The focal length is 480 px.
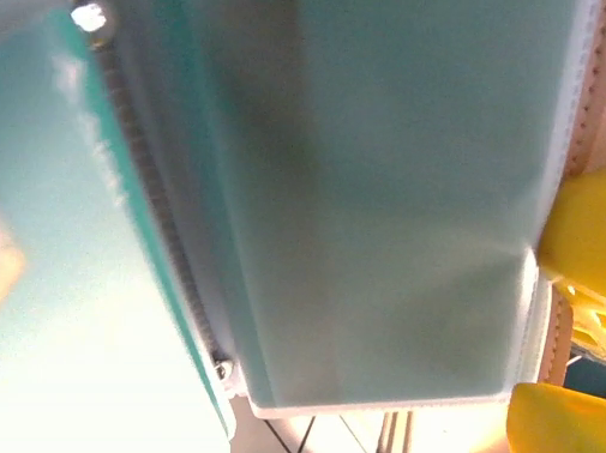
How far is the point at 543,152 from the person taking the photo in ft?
0.24

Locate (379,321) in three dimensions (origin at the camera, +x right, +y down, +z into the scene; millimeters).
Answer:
(15, 19, 95)

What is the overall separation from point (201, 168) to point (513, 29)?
0.172ft

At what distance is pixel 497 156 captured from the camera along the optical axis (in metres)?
0.07

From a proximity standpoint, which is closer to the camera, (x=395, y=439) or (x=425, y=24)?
(x=425, y=24)

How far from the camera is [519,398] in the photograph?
8.4cm

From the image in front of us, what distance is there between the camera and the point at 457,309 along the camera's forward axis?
3.59 inches

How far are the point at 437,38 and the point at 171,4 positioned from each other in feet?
0.12

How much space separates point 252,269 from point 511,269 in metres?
0.05

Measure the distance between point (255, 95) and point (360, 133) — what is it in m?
0.02

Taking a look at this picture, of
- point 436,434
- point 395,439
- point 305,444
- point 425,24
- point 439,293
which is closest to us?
point 425,24

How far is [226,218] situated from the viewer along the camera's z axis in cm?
8.6

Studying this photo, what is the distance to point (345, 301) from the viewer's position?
93 mm

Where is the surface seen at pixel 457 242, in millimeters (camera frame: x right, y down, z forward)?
(27, 3, 83)

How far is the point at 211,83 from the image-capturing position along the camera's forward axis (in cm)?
7.3

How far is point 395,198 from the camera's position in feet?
0.26

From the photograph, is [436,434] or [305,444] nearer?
[305,444]

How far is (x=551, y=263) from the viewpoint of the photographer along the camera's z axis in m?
0.08

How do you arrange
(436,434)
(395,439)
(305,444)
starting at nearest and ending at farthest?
(305,444)
(395,439)
(436,434)

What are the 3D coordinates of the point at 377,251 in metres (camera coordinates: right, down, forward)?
(0.014, 0.004, 0.086)
